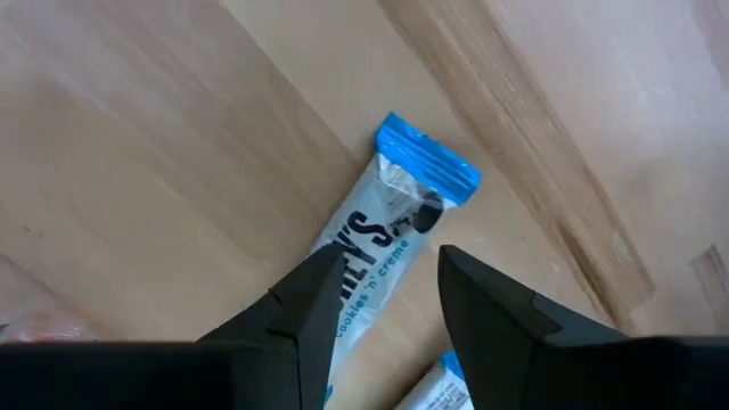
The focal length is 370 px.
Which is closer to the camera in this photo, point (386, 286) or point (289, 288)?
point (289, 288)

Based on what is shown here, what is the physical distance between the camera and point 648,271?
0.138 meters

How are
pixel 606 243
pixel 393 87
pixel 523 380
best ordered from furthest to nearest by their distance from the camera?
pixel 606 243 > pixel 393 87 > pixel 523 380

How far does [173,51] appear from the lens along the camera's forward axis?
0.090 meters

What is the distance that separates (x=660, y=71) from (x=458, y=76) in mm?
67

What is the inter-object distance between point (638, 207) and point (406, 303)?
8.8cm

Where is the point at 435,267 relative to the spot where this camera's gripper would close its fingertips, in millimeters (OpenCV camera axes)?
(13, 2, 11)

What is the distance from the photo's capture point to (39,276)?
9.8 cm

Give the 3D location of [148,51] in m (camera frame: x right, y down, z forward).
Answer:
(-0.052, -0.036, 0.089)

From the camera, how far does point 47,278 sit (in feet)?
0.325

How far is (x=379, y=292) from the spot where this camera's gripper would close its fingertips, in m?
0.009

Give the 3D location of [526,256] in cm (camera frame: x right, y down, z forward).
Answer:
(5.6, 1.9, 12.6)

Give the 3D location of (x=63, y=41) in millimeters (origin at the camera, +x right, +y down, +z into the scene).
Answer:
(-69, -37, 85)

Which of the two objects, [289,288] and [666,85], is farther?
[666,85]

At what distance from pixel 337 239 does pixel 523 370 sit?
0.057 m

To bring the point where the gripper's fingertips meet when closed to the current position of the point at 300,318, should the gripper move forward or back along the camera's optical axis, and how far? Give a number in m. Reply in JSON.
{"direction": "back", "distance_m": 0.044}

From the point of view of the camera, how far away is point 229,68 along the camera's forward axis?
3.67 inches

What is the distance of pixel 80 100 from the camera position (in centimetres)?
8.9

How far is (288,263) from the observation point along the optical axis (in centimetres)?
11.1

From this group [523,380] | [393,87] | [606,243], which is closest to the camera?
[523,380]

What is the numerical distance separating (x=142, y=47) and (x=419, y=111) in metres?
0.072

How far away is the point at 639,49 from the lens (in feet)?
0.367

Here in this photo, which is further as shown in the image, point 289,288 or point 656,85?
point 656,85

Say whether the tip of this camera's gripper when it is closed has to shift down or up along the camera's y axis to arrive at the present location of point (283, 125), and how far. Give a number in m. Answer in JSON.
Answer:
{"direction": "up", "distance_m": 0.039}

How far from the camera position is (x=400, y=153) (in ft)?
0.331

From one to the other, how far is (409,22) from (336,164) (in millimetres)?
42
